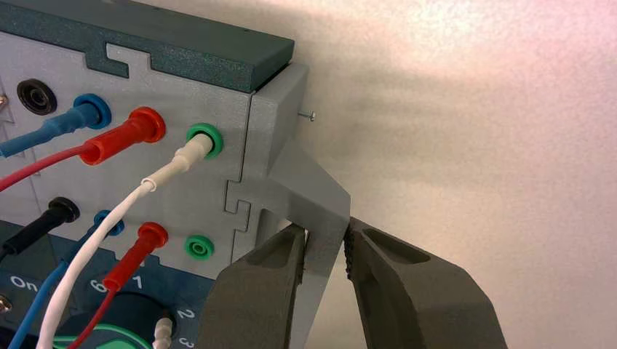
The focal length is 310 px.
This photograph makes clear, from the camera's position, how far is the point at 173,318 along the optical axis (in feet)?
0.614

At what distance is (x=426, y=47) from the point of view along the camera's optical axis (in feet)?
0.562

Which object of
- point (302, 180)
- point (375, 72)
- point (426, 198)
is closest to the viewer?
point (302, 180)

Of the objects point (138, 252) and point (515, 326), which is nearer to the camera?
point (138, 252)

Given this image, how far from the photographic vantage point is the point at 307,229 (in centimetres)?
11.9

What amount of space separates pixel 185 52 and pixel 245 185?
0.056 metres

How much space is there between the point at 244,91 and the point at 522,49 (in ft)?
0.499

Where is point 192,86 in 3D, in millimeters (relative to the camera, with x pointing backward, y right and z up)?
(-119, -43, 35)

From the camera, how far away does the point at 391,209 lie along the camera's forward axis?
0.225 metres

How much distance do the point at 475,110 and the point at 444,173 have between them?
44 millimetres

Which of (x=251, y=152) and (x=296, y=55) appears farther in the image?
(x=296, y=55)

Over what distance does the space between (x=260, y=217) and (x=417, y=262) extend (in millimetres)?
75

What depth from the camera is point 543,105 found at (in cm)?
17.6

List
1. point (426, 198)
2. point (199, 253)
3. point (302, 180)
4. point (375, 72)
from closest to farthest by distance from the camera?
1. point (302, 180)
2. point (199, 253)
3. point (375, 72)
4. point (426, 198)

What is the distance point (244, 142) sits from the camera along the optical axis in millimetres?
125

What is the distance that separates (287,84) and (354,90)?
0.065 metres

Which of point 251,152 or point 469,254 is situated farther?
point 469,254

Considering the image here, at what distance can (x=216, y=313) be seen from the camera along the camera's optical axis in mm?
69

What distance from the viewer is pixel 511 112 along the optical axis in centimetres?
18.0

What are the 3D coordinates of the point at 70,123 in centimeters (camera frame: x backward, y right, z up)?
(-11.8, -9.0, 2.0)

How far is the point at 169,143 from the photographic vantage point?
132mm

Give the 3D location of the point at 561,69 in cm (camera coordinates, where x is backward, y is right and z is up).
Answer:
(-16.6, 13.9, 5.8)

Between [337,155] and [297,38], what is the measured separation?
0.079m
